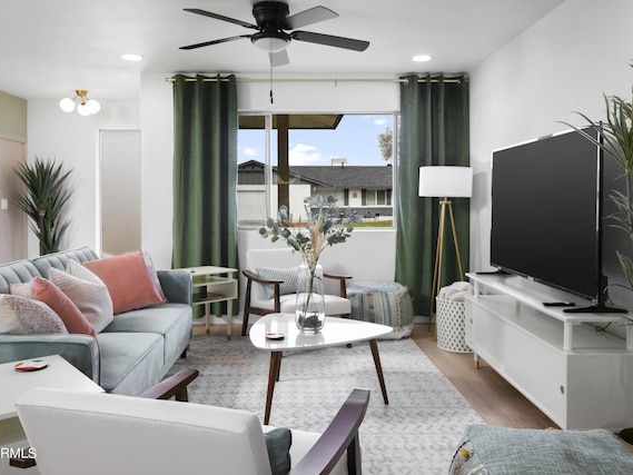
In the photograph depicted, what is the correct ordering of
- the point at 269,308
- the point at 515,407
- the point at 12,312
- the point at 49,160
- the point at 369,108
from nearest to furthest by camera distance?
the point at 12,312 → the point at 515,407 → the point at 269,308 → the point at 369,108 → the point at 49,160

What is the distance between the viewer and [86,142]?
21.6 ft

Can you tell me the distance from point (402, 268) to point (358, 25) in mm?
2479

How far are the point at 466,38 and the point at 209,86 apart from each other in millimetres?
2511

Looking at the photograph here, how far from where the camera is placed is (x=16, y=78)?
5497mm

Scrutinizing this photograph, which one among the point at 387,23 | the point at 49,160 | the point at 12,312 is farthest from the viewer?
the point at 49,160

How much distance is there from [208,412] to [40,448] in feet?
1.57

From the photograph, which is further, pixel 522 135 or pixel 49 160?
pixel 49 160

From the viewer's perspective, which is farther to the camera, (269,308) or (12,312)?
(269,308)

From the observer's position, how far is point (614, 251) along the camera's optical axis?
2842 millimetres

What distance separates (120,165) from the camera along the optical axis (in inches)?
266

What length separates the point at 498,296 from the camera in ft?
13.6

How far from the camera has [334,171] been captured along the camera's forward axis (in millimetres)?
5654

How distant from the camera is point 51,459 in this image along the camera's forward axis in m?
1.28

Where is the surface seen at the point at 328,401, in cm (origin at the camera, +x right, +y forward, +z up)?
(8, 335, -102)

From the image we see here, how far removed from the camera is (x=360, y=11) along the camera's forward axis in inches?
145

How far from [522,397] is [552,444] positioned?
1894 mm

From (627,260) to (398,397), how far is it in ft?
5.38

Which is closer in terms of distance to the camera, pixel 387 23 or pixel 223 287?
pixel 387 23

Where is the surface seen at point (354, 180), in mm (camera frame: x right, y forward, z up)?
(398, 5683, 597)

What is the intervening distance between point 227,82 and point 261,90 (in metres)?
0.35

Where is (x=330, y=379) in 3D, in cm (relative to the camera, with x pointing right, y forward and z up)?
(10, 377, -99)

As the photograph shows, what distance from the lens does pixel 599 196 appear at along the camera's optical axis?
2.72m
